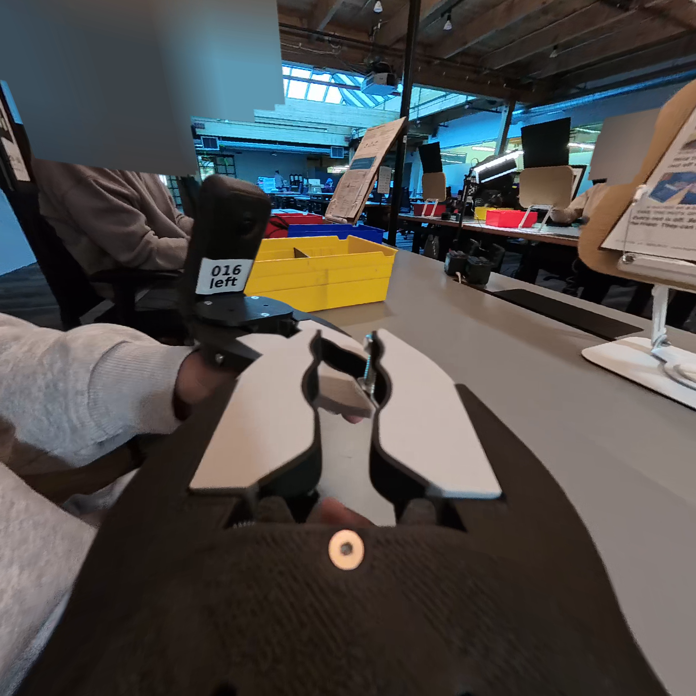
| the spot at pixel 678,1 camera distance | 388.6 centimeters |
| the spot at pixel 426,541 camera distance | 5.2 centimeters |
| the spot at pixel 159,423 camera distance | 22.4 centimeters |
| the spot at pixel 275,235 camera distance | 126.3 centimeters |
